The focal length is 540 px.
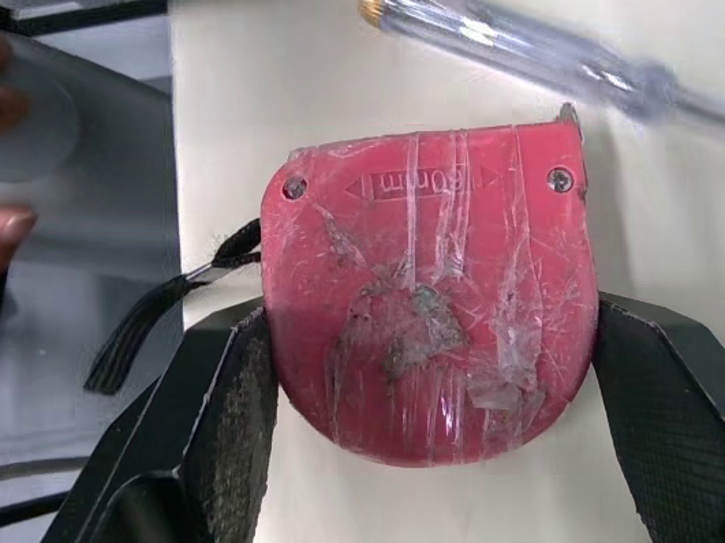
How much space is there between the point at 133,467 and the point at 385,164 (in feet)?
0.199

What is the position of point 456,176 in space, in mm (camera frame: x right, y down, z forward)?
(16, -16, 92)

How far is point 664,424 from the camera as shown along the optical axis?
69 mm

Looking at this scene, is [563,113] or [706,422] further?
[563,113]

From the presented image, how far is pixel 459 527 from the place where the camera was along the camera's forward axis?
100 millimetres

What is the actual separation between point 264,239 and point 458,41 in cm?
6.6

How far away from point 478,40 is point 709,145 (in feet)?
0.180

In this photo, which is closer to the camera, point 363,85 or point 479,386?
point 479,386

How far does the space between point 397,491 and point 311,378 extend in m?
0.031

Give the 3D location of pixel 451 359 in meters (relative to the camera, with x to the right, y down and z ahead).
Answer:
(0.015, 0.015, 0.088)

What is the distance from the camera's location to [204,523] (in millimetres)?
61

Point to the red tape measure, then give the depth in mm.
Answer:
(422, 265), 90 mm

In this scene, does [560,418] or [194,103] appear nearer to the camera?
[560,418]

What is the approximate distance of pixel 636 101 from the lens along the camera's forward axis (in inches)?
4.41

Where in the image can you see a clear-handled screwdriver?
[531, 47]

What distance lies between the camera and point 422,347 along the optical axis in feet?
0.291

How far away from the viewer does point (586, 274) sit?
8.9cm

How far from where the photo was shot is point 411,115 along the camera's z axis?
12.0 centimetres

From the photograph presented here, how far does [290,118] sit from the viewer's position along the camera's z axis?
124 millimetres
